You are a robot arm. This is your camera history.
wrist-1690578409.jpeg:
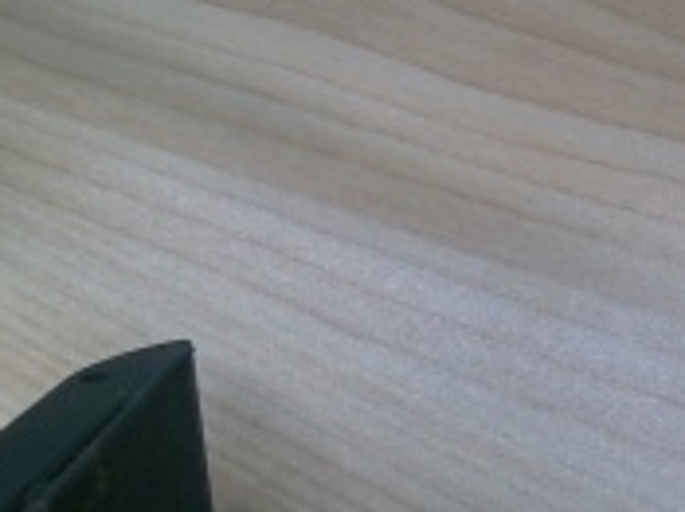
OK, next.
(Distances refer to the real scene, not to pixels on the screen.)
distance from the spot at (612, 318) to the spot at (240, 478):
5cm
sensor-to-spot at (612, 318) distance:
11cm
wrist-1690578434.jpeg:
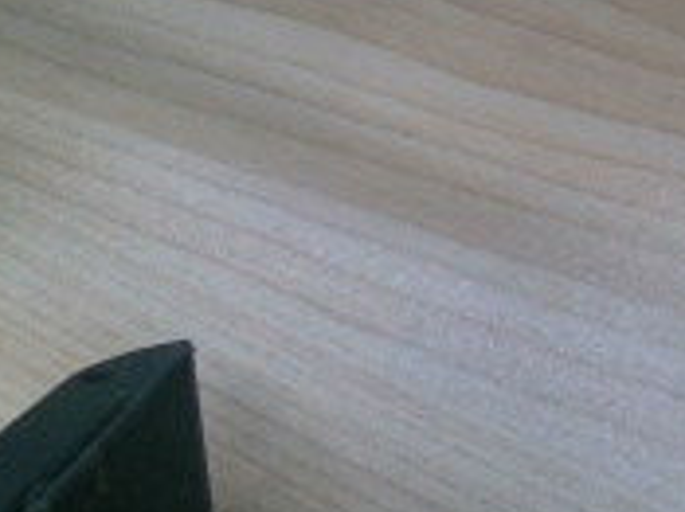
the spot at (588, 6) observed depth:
14cm
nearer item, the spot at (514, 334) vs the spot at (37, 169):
the spot at (514, 334)
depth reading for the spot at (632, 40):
14cm
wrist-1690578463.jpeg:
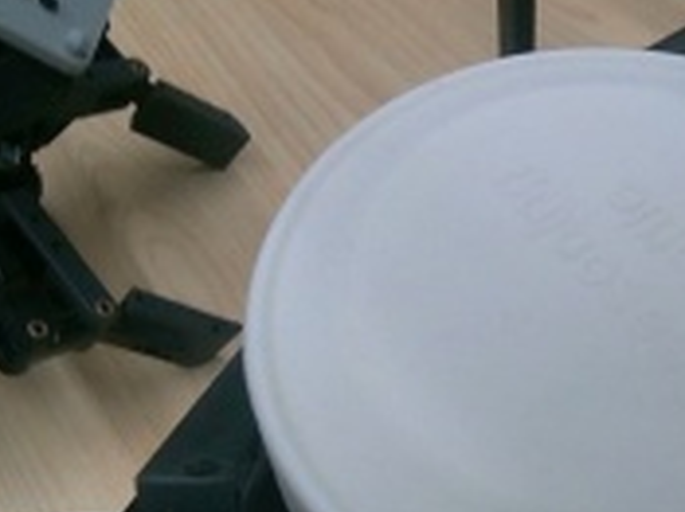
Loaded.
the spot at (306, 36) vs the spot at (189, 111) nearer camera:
the spot at (189, 111)
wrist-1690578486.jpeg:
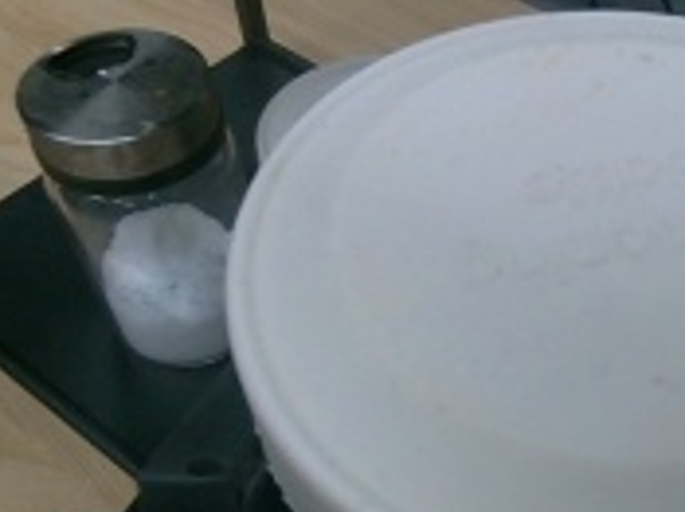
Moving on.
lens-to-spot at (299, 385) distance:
6cm
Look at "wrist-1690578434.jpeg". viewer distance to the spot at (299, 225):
13cm
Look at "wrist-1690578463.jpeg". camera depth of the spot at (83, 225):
34cm
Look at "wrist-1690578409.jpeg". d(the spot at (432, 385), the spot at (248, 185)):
4cm
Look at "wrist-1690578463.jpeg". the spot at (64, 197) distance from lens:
35cm
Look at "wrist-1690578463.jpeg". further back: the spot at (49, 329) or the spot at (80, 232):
the spot at (80, 232)
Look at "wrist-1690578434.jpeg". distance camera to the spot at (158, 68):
15cm
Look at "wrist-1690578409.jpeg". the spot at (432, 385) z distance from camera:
11cm
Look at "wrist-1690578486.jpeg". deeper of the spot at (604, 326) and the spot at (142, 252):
the spot at (142, 252)
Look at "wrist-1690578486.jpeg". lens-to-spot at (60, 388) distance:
31cm
